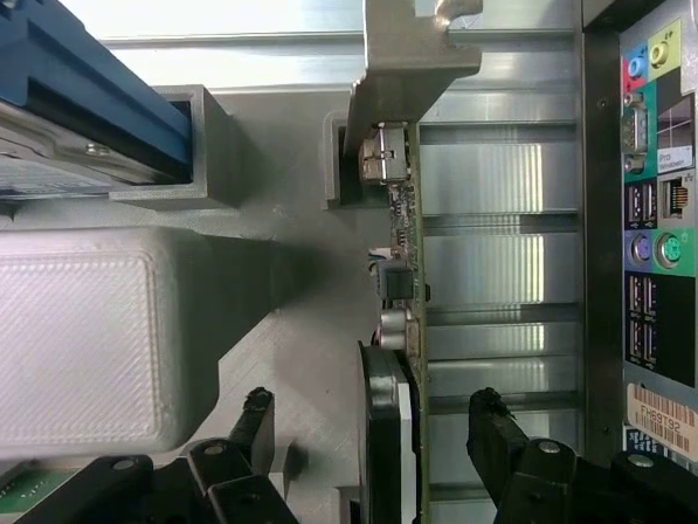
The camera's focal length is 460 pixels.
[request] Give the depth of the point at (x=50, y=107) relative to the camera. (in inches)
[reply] 3.3 in
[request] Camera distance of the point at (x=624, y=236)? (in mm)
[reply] 182 mm
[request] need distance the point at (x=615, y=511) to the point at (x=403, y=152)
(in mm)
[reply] 88 mm
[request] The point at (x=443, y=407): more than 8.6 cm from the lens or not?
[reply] yep
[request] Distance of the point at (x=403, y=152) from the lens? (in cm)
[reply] 11.5 cm
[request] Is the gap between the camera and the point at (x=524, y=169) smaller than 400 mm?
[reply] yep
